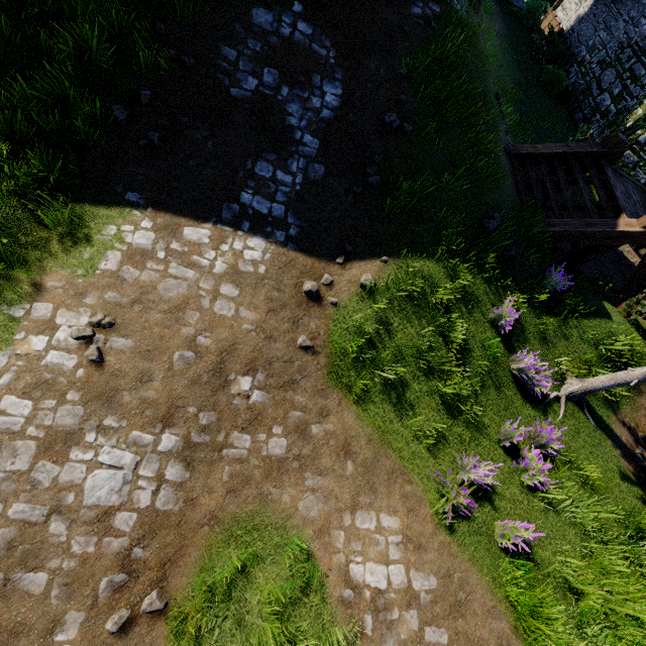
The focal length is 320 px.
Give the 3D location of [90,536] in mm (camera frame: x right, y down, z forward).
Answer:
(-2781, 2552, 3861)

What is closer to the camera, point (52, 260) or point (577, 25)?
point (52, 260)

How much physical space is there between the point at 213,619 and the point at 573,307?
376 inches

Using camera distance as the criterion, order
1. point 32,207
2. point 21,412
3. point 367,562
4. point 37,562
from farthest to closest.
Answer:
point 32,207, point 367,562, point 21,412, point 37,562

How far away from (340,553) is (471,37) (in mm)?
12015

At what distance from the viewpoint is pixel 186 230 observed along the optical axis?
17.8ft

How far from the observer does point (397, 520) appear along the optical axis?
4.98 metres

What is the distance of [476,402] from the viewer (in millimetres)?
6422

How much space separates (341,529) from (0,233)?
657 centimetres

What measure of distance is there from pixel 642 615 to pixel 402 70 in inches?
412

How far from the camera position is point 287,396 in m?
5.28

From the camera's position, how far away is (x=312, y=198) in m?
6.32

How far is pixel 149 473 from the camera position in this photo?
425 centimetres

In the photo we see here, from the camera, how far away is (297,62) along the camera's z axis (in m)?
6.47

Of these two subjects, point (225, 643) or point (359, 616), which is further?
point (359, 616)

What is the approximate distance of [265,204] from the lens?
19.8 ft

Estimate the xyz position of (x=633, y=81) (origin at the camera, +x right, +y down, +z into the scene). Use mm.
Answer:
(15450, -12033, 16078)

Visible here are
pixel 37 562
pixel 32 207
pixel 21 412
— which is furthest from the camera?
pixel 32 207

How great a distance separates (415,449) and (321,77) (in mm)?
7501

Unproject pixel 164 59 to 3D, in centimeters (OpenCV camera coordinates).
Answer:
(-282, -468, 572)

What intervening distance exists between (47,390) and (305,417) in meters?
3.51

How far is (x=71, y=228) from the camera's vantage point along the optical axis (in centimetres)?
505
